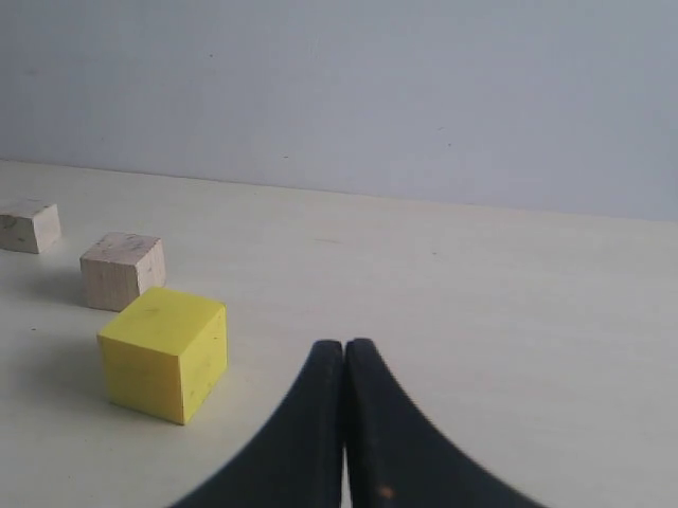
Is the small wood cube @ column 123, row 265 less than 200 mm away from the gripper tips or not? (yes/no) No
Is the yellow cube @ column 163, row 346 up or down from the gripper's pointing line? Down
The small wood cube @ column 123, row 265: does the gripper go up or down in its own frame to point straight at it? Down
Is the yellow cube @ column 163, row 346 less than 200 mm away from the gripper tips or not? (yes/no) No
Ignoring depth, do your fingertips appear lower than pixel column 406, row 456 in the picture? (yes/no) No
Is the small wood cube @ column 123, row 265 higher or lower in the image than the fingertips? Higher
